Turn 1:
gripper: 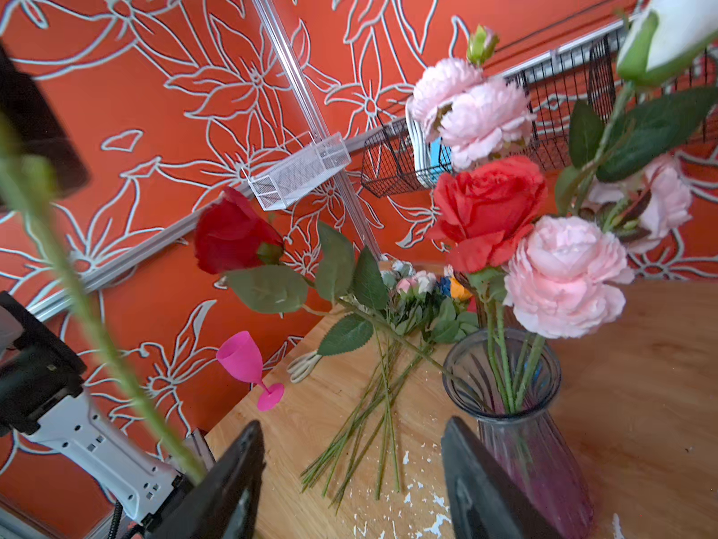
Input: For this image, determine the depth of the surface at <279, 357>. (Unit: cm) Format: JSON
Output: {"answer_cm": 92.1}
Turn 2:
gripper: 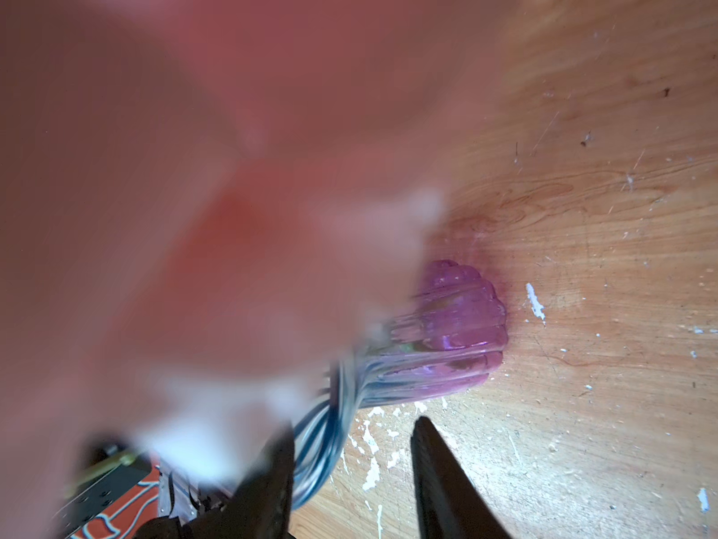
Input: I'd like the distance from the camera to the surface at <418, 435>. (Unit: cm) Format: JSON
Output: {"answer_cm": 8.9}
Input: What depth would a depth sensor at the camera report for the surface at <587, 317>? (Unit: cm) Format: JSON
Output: {"answer_cm": 23.1}
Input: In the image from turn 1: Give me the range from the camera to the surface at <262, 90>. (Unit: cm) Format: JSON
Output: {"answer_cm": 83.7}
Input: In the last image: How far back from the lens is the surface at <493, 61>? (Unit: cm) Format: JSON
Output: {"answer_cm": 28.4}
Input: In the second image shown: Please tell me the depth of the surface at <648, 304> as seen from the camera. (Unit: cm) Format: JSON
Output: {"answer_cm": 21.1}
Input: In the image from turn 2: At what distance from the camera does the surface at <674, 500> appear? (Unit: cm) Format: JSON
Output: {"answer_cm": 20.0}
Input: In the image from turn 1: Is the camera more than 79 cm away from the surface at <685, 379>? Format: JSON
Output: {"answer": false}
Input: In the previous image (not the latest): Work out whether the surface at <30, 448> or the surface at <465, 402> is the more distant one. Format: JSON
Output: {"answer": "surface at <30, 448>"}
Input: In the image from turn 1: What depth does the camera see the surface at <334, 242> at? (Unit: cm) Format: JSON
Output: {"answer_cm": 25.9}
